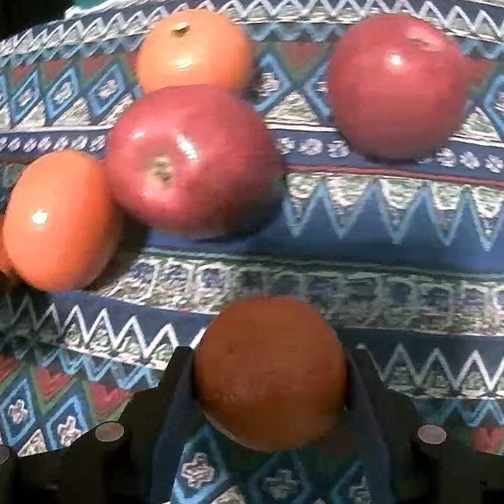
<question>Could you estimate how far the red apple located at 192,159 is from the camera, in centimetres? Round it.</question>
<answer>14 cm</answer>
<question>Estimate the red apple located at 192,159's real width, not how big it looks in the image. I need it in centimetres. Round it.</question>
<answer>7 cm</answer>
